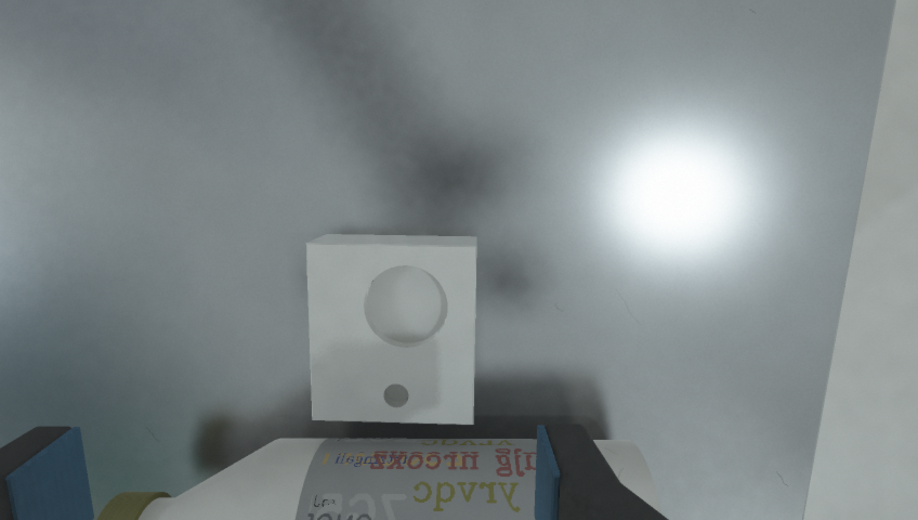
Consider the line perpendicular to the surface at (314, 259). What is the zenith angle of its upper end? 0°
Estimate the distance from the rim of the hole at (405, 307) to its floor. 0.2 inches
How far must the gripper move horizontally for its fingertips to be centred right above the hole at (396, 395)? 0.6 inches
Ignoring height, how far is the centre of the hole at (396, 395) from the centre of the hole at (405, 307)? 1.3 inches
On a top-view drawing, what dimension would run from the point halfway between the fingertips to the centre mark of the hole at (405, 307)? 0.9 inches
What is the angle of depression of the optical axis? 80°
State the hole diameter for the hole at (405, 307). 1.1 inches
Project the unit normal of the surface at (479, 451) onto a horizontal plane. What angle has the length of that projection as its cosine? 1°
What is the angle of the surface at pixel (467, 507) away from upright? 38°
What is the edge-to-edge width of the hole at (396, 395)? 0.3 inches
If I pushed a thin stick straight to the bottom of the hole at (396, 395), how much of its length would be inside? 0.2 inches
